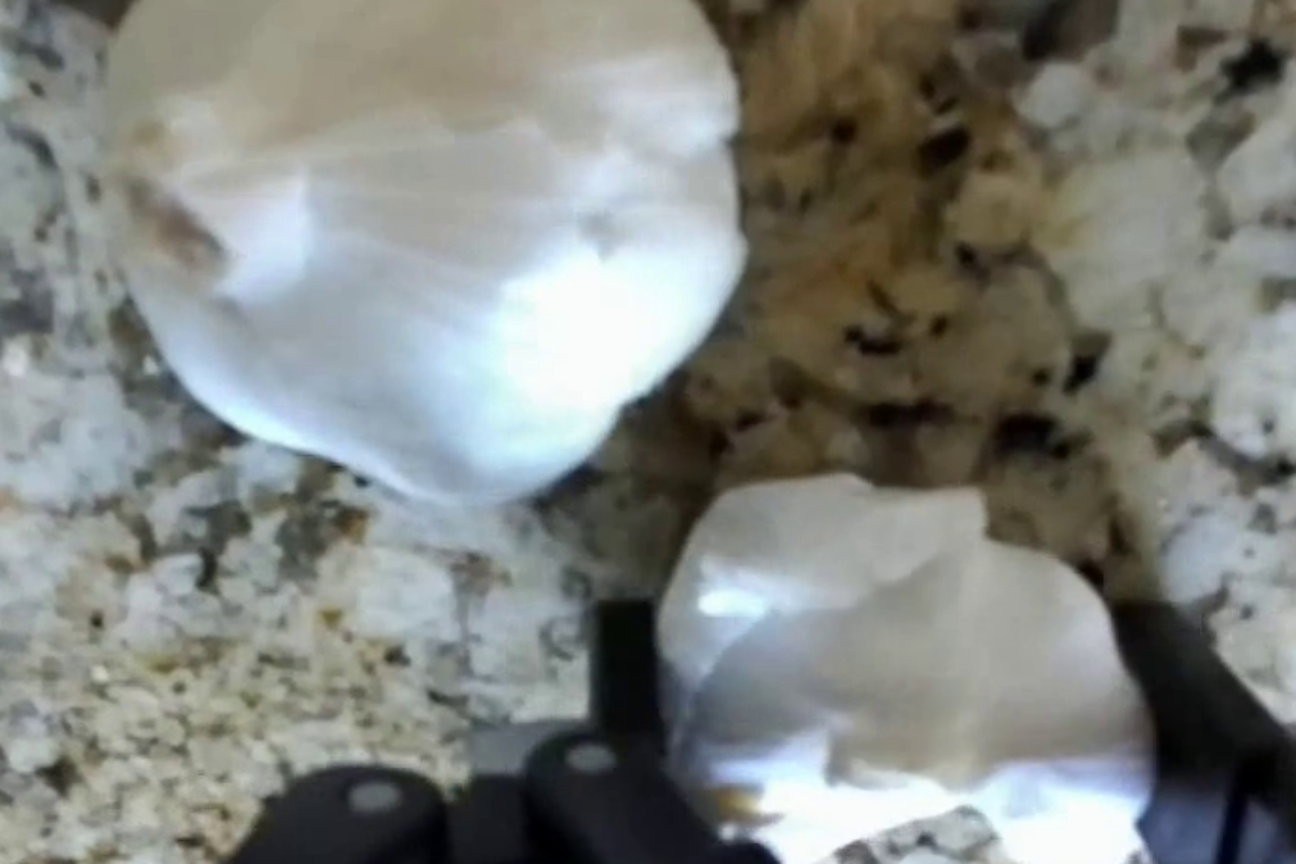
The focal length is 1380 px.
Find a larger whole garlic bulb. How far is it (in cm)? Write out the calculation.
Pixel: (429, 193)
Edge pixels: (116, 200), (738, 200)
Span in pixels = 738 - 116 = 622 px
True span ≈ 5.3 cm
Depth = focal length * true span / span in pixels = 1380 * 5.3 / 622 = 11.8 cm
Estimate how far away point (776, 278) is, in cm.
15.3
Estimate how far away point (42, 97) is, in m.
0.152
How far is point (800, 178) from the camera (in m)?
0.149
